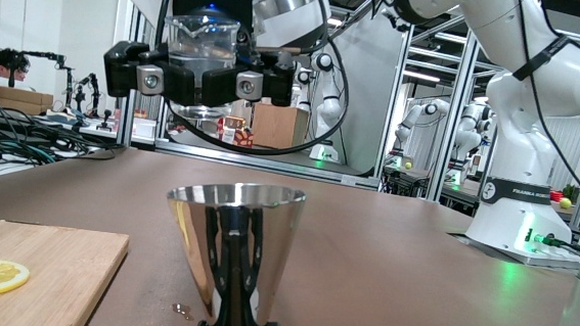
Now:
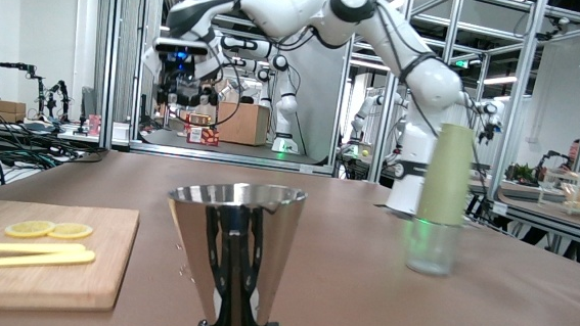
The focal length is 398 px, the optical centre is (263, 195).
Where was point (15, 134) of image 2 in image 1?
[13, 122]
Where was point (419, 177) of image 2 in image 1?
[522, 203]
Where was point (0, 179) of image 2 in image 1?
out of view
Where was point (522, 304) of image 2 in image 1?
out of view
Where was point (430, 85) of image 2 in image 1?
[555, 75]
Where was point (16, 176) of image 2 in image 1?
out of view
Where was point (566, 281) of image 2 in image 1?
out of view
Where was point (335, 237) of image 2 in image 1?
[420, 290]
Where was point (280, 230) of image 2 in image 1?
moved
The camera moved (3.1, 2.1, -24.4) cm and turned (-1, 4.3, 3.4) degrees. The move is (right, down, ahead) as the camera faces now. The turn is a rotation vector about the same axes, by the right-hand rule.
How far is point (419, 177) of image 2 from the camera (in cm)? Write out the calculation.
Match in image 1: (522, 203)
Lens distortion: small
Without the rotation = (522, 203) rotated by (1, -4.3, -3.4) degrees = (481, 182)
Parallax in x = 481 - 419 = 62 px
Pixels from centre = 481 - 263 = 218 px
Depth = (focal length * move right - pixels from centre * move ahead) / parallax = (398 * 3.1 - 218 * (-24.4)) / 62 = (1233.8 - (-5319.2)) / 62 = 6553 / 62 = 105.7 cm
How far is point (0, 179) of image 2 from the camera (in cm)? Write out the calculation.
Match in image 1: out of view, so can't triangulate
Depth by eye: about 83.4 cm
